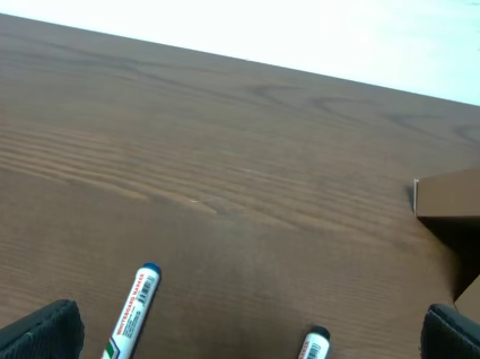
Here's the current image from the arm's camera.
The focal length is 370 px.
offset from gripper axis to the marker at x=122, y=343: left by 7.4 cm, down by 10.3 cm
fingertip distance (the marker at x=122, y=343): 15.2 cm
